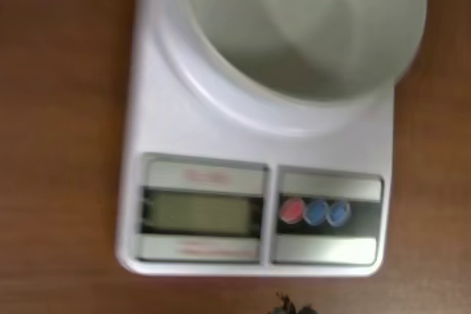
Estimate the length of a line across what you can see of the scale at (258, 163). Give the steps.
Physical span ≈ 15.2 cm
Edges: (131, 95), (393, 117)
Span in pixels = √((393 − 131)² + (117 − 95)²) = 263 px
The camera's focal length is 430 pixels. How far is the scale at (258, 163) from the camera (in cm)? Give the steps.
Distance from the camera = focal length × physical span ÷ span in pixels = 430 × 15.2 ÷ 263 = 24.9 cm
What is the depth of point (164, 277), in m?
0.23
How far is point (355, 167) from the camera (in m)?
0.26
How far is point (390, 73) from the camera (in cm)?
19.8
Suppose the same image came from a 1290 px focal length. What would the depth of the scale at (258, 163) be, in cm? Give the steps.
Distance from the camera = focal length × physical span ÷ span in pixels = 1290 × 15.2 ÷ 263 = 74.6 cm
